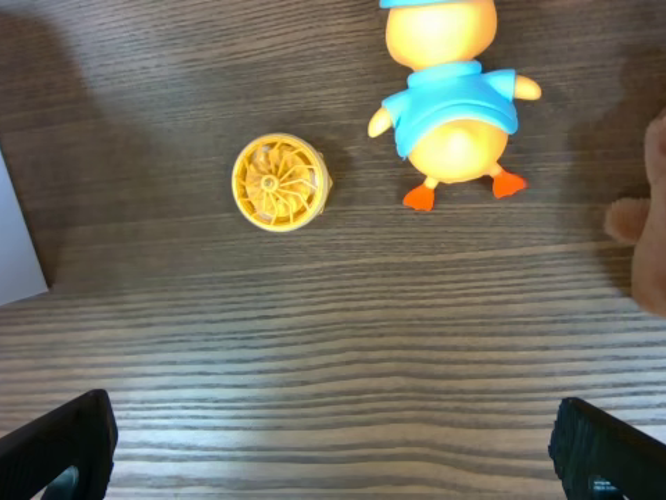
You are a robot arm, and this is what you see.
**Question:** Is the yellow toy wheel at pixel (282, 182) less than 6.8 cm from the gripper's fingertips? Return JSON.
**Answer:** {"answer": false}

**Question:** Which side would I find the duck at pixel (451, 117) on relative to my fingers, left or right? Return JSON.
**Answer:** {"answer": "right"}

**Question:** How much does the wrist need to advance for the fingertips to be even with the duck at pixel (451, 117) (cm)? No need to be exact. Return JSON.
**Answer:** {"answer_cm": 13}

